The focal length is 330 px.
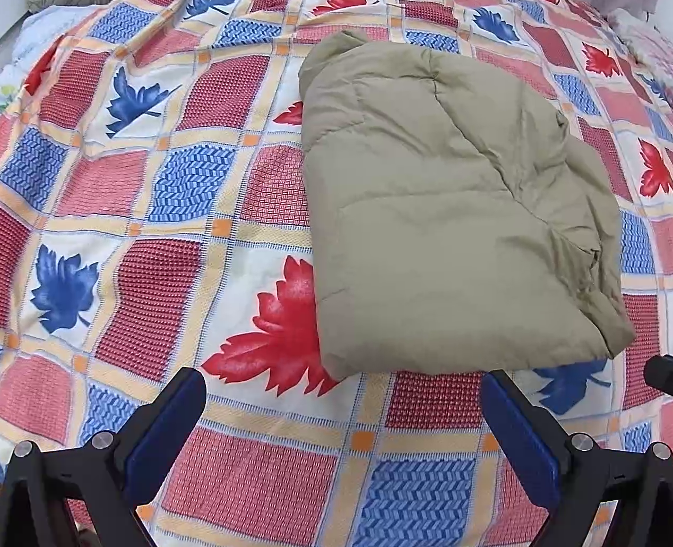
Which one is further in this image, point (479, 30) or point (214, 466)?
point (479, 30)

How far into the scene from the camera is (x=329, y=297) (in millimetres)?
231

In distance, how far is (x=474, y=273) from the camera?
0.662 ft

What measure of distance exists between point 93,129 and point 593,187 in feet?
2.095

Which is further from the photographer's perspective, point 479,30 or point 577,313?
point 479,30

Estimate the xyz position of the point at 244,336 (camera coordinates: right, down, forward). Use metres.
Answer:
(-0.083, 0.057, 0.286)

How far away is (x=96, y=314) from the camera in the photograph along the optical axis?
11.38 inches

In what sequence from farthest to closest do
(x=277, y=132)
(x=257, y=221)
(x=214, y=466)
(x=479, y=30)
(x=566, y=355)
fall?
(x=479, y=30)
(x=277, y=132)
(x=257, y=221)
(x=214, y=466)
(x=566, y=355)

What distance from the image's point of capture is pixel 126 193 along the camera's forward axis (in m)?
0.333

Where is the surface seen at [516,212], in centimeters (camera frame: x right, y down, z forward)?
(13.3, -4.6, 21.4)

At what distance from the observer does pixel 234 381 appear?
0.272m

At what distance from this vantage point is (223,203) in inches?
12.03

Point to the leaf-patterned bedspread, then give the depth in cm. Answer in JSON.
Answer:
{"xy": [136, 211], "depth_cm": 32.6}

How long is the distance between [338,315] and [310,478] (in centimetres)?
15.0

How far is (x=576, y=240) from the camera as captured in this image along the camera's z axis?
8.23 inches

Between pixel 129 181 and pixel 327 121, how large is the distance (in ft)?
0.863

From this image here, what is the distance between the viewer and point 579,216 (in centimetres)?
21.8

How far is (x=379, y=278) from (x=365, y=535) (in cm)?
22.0
